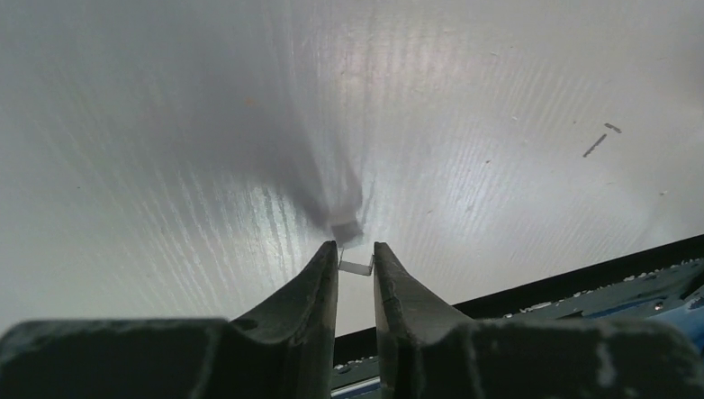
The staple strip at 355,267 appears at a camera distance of 7.0 inches.
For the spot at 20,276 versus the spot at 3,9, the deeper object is the spot at 20,276.
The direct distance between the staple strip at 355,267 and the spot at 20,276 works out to 4.7 inches.
